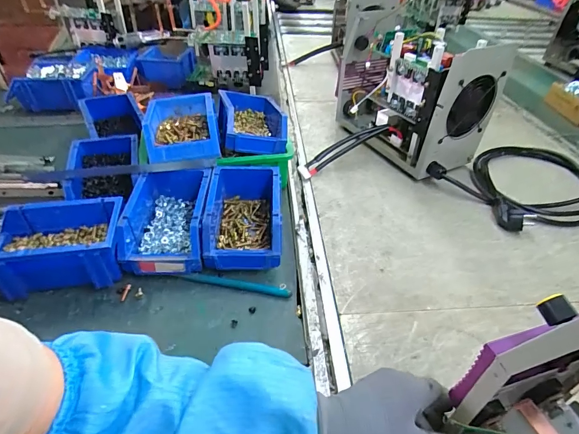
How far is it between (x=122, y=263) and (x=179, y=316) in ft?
0.326

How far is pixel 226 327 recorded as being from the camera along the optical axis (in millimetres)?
409

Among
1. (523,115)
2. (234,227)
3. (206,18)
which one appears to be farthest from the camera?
(206,18)

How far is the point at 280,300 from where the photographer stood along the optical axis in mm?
444

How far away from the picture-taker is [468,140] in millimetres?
680

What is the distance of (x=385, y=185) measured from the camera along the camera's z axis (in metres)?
0.683

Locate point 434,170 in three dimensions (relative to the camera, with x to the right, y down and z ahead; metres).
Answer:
(0.272, -0.086, 0.662)

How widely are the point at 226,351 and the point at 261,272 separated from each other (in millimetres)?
186

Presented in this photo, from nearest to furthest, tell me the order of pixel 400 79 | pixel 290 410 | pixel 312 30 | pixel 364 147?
1. pixel 290 410
2. pixel 400 79
3. pixel 364 147
4. pixel 312 30

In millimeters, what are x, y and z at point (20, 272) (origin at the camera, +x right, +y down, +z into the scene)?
(-308, 64, 412)

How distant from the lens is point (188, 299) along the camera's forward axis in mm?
439

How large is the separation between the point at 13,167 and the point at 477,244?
78.5cm

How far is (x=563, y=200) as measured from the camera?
0.651 metres

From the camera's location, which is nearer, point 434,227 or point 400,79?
point 434,227

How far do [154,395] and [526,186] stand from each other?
736mm

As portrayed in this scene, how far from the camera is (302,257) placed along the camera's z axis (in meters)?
0.536

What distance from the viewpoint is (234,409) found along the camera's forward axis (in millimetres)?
267

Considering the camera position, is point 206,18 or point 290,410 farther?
point 206,18

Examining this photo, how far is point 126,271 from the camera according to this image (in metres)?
0.453

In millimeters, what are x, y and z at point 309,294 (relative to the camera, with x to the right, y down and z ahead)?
(27, 107, 480)

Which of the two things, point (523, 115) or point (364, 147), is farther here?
point (523, 115)

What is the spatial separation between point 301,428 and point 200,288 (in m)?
0.244

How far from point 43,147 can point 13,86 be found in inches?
8.03
